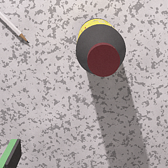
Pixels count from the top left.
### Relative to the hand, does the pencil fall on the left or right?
left

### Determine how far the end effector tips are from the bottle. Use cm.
11.8

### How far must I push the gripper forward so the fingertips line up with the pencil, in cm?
26.7

